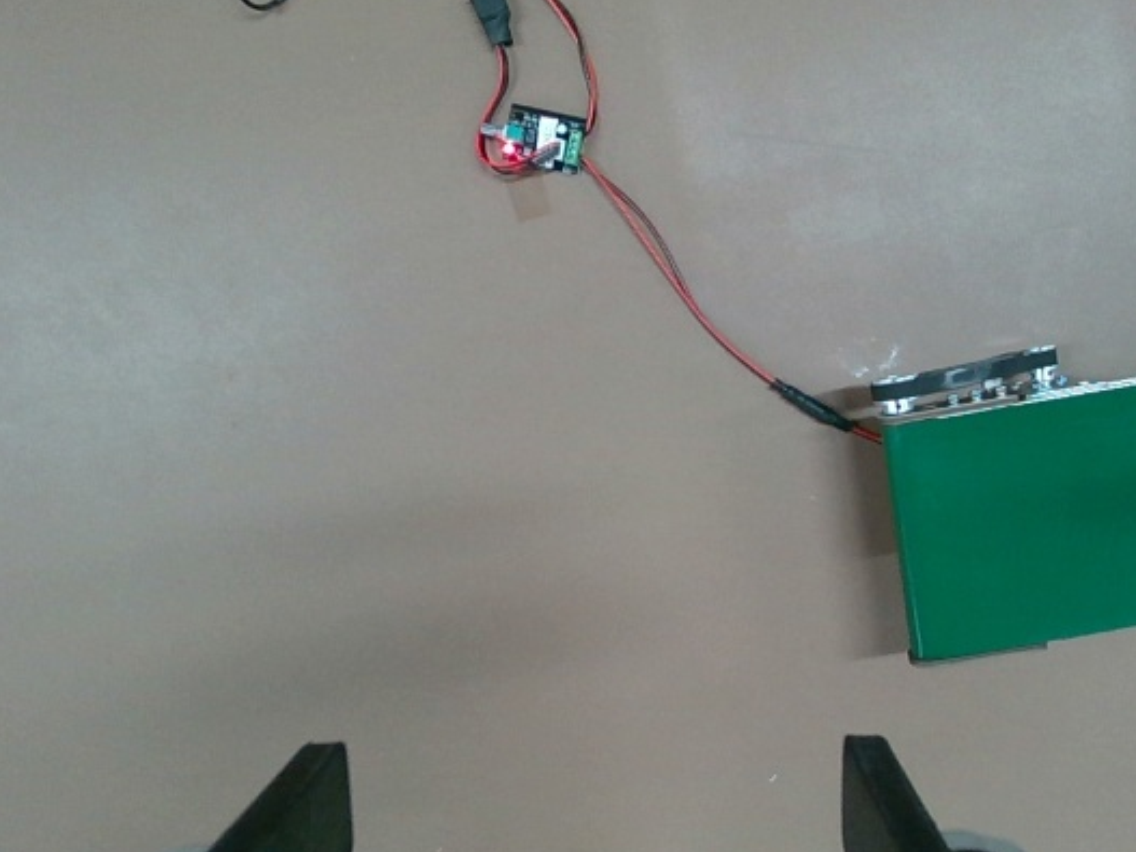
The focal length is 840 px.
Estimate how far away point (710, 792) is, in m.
0.600
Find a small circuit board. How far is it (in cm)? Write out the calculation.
Pixel: (548, 136)
Edge pixels: (503, 130), (581, 147)
Apparent size = sqrt((581 - 503)**2 + (147 - 130)**2) = 80 px
Actual size ~ 5.0 cm
Distance from the camera = focal length * actual size / apparent size = 840 * 5.0 / 80 = 52.5 cm
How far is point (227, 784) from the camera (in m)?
0.603
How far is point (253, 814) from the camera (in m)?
0.123
